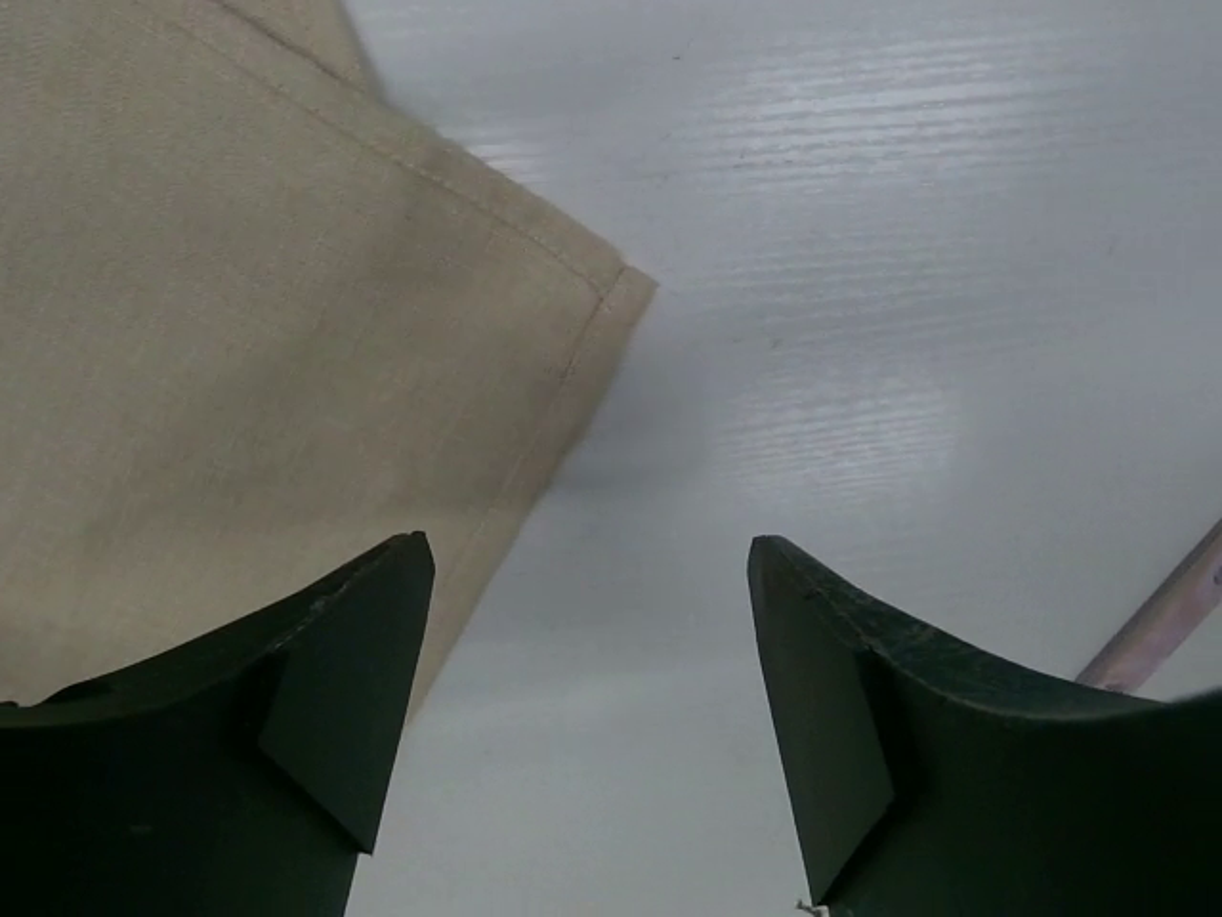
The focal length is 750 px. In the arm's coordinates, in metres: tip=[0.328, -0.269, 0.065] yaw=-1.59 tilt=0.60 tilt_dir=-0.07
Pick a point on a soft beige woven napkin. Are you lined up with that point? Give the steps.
Soft beige woven napkin: pixel (298, 335)
Where the gripper would land if lowered straight down: (588, 474)
Gap right in the image: about -0.071 m
Gap up in the image: about 0.038 m
Image right, in the arm's axes = (cos(yaw), sin(yaw)) = (cos(-1.59), sin(-1.59)) = (-0.019, -1.000)
Image up, in the arm's axes = (-sin(yaw), cos(yaw)) = (1.000, -0.019)
Move = gap right * image right + gap up * image up = -0.071 * (-0.019, -1.000) + 0.038 * (1.000, -0.019) = (0.039, 0.070) m
New position = tip + move = (0.328, -0.269) + (0.039, 0.070) = (0.367, -0.199) m
Length of the move = sqrt(0.039^2 + 0.070^2) = 0.080 m
Lined up (within 0.02 m)? 0.080 >= 0.02, so no
